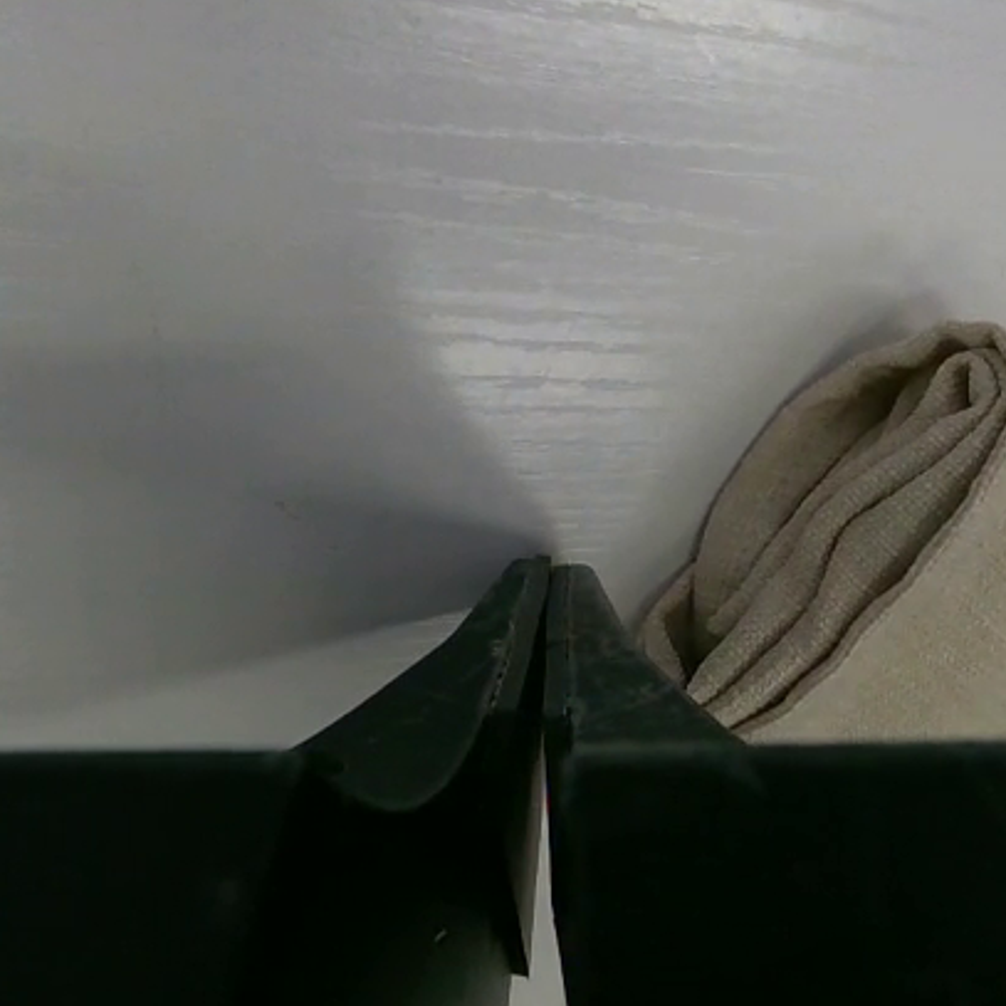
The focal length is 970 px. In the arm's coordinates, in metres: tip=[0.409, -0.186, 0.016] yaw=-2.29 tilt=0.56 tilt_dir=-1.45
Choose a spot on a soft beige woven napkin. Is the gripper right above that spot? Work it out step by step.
Soft beige woven napkin: at (918, 569)
Where the gripper would land: (542, 565)
Offset right in the image: about 0.044 m
Offset up in the image: about 0.008 m
Image right, in the arm's axes = (cos(yaw), sin(yaw)) = (cos(-2.29), sin(-2.29)) = (-0.659, -0.752)
Image up, in the arm's axes = (-sin(yaw), cos(yaw)) = (0.752, -0.659)
Move = offset right * image right + offset up * image up = 0.044 * (-0.659, -0.752) + 0.008 * (0.752, -0.659) = (-0.023, -0.038) m
New position = tip + move = (0.409, -0.186) + (-0.023, -0.038) = (0.386, -0.224) m
Length of the move = sqrt((-0.023)^2 + (-0.038)^2) = 0.044 m
Lined up (within 0.02 m)? 0.044 >= 0.02, so no
